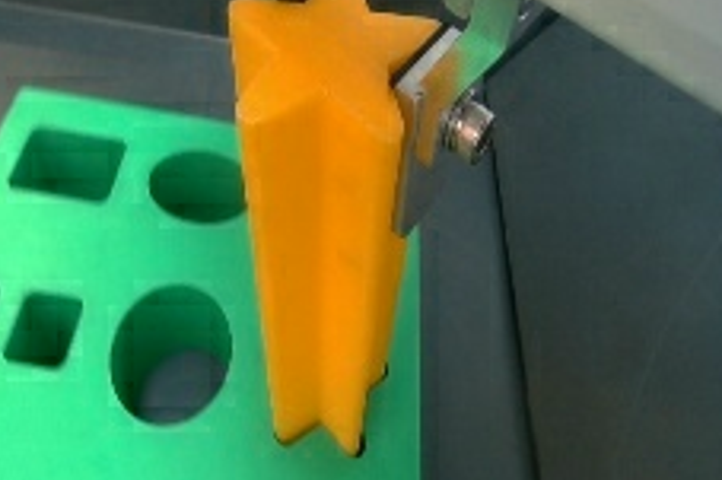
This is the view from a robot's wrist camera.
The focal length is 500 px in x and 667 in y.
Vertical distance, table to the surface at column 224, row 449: 1.9 inches.
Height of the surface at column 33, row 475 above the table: 2.0 inches.
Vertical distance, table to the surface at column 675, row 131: 3.3 inches.
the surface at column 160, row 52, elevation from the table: 0.0 inches.
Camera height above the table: 9.7 inches.
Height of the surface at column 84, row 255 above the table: 1.9 inches.
